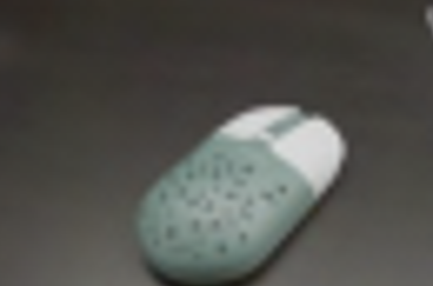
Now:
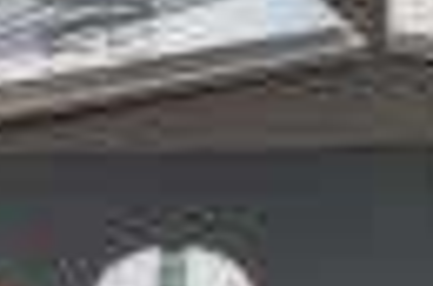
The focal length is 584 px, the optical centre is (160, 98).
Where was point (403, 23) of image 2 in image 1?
out of view
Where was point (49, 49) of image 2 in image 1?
out of view
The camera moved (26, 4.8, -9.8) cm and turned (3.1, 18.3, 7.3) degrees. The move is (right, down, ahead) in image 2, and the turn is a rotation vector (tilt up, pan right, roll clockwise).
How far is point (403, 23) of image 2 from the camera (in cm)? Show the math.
Same point in image 1: out of view, so can't triangulate
Depth by eye ≈ 35.7 cm
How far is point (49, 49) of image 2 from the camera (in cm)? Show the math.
Same point in image 1: out of view, so can't triangulate
Depth by eye ≈ 37.4 cm
